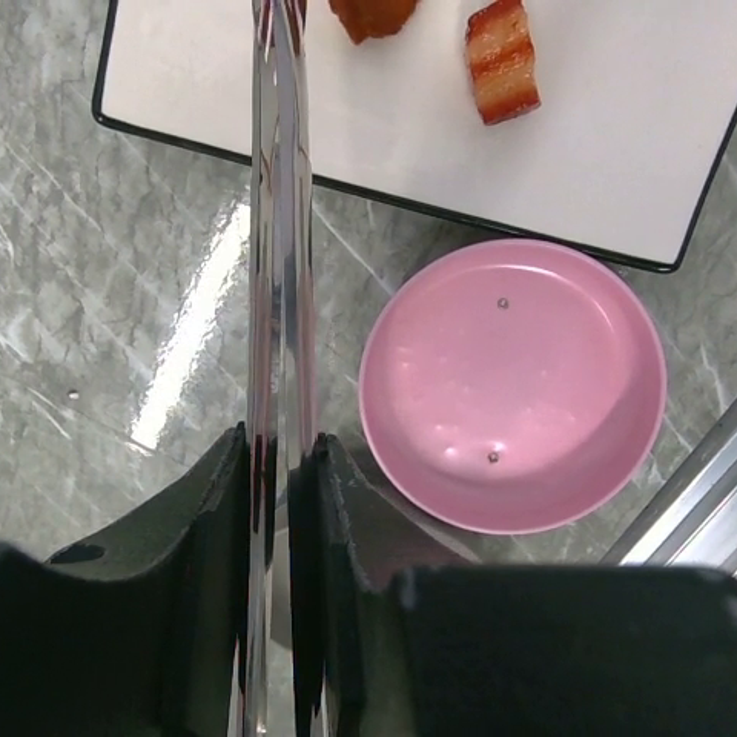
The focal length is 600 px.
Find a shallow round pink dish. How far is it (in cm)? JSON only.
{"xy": [515, 367], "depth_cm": 24.5}
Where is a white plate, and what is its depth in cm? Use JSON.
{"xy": [604, 172], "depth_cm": 20.8}
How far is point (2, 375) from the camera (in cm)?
27.7
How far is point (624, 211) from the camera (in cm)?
20.9
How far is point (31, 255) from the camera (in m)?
0.257
